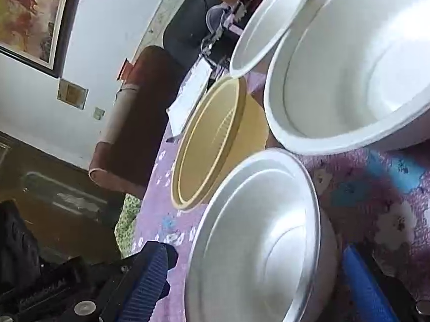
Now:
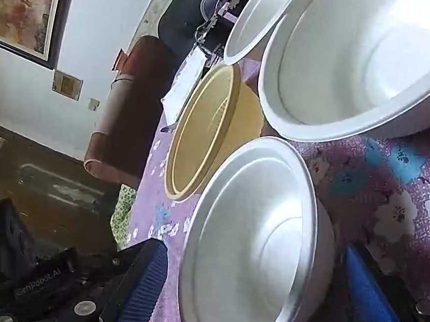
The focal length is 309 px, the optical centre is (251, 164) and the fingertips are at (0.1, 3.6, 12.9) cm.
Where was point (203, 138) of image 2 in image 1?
[209, 150]
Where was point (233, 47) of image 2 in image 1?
[239, 60]
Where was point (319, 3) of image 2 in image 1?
[323, 17]
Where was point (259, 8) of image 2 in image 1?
[264, 21]
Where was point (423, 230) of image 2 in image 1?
[422, 238]
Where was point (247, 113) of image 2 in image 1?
[252, 126]
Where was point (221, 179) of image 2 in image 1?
[227, 190]
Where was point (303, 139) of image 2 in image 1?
[307, 152]
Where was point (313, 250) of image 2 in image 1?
[316, 258]
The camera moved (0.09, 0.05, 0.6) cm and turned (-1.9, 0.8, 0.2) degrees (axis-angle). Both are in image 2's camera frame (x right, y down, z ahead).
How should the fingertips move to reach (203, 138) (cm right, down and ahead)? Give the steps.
In image 1: (209, 150)
Lens distortion: small
With the camera's turn undone = (209, 150) rotated by (1.9, -0.8, -0.2) degrees = (204, 140)
Parallax in y = 140 - 138 = 2 px, too small to triangulate
Depth by eye ≈ 35.1 cm
Right of the camera = (x - centre x) * depth / focal length = (203 - 251) * 35.1 / 309 = -5.5 cm
Down from the camera = (y - centre y) * depth / focal length = (138 - 164) * 35.1 / 309 = -3.0 cm
From the fingertips = (right, down, depth) - fingertips = (-5.5, -3.0, 35.1) - (0.1, 3.6, 12.9) = (-5.6, -6.6, 22.2) cm
Would closing now pinch that exact spot? no
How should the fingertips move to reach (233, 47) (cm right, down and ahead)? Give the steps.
In image 1: (239, 60)
Lens distortion: small
With the camera's turn undone = (239, 60) rotated by (1.9, -0.8, -0.2) degrees = (234, 48)
Parallax in x = 234 - 233 = 1 px, too small to triangulate
Depth by eye ≈ 27.4 cm
Right of the camera ≈ -1.7 cm
Down from the camera ≈ -11.0 cm
From the fingertips = (right, down, depth) - fingertips = (-1.7, -11.0, 27.4) - (0.1, 3.6, 12.9) = (-1.8, -14.6, 14.5) cm
Would closing now pinch that exact spot? no
